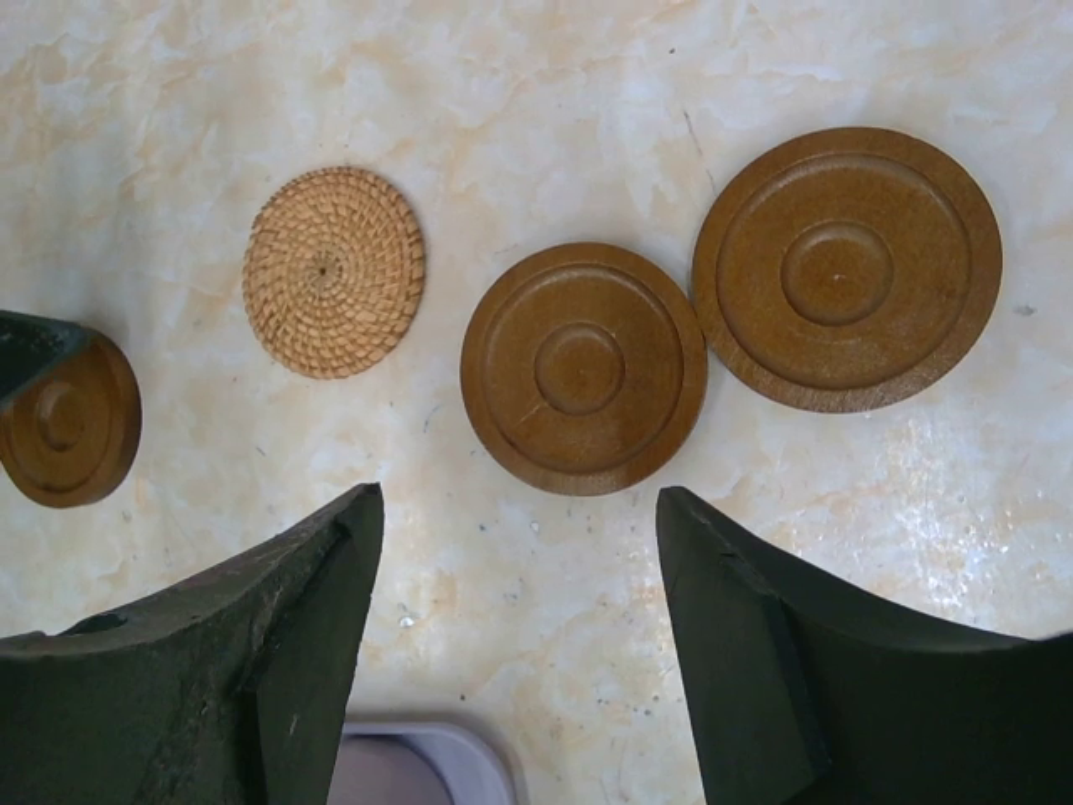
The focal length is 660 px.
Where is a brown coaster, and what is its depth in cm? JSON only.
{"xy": [847, 260], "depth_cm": 25.3}
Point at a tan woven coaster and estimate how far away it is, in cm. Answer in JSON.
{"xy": [332, 272], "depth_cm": 32.8}
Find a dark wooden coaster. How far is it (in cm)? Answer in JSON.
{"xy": [72, 428], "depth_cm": 38.1}
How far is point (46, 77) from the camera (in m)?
0.399
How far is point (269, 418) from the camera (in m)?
0.346
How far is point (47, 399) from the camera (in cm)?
38.8
